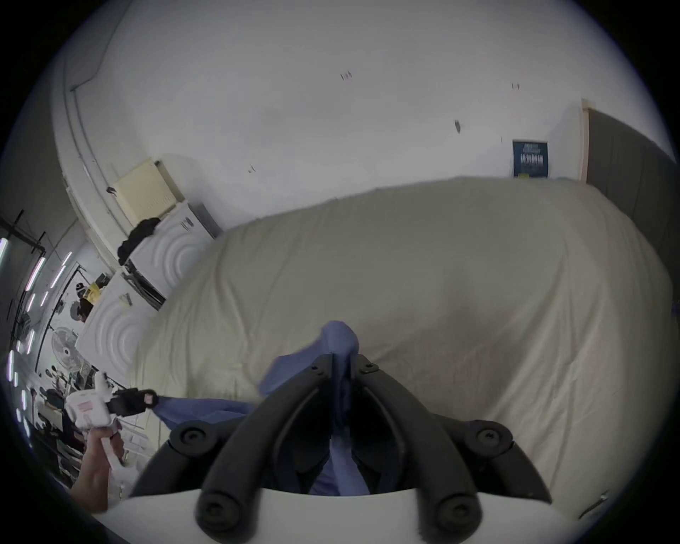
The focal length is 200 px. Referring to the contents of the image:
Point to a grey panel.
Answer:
[625, 166]

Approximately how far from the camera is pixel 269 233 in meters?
0.828

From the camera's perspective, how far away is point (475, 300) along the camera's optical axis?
0.289 metres

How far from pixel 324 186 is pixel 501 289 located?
835mm

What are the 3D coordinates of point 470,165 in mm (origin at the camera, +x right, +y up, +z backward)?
(510, 417, -610)

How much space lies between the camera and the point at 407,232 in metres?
0.487

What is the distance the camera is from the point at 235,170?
948mm

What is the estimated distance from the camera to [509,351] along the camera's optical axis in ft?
0.684

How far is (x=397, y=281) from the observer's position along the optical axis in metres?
0.389

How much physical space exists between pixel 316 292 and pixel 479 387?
0.369 metres

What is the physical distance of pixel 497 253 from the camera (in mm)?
329

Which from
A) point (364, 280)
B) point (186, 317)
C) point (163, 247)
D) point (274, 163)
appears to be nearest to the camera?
point (364, 280)

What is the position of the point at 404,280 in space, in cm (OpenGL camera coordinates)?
(12.7, -1.6, -38.4)

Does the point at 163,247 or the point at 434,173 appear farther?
the point at 163,247

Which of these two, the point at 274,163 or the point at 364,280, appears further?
the point at 274,163

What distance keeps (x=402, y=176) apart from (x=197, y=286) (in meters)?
1.013

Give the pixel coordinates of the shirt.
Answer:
[341,347]

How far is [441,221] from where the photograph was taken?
472 mm

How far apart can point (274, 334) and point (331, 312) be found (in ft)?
0.446
